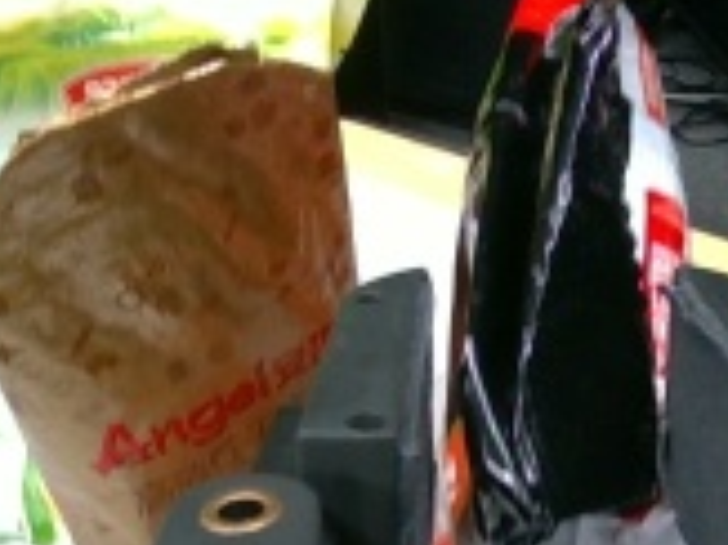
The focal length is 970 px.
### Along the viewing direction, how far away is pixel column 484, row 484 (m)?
Roughly 0.089 m.

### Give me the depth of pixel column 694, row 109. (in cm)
Depth: 186.2 cm.

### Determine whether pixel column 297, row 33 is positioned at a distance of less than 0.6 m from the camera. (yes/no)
Yes

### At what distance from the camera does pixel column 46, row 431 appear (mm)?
I'd say 214 mm.

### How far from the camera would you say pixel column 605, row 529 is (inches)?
It's 3.6 in away.

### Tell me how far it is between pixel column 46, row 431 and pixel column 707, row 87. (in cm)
My estimate is 190.5 cm.

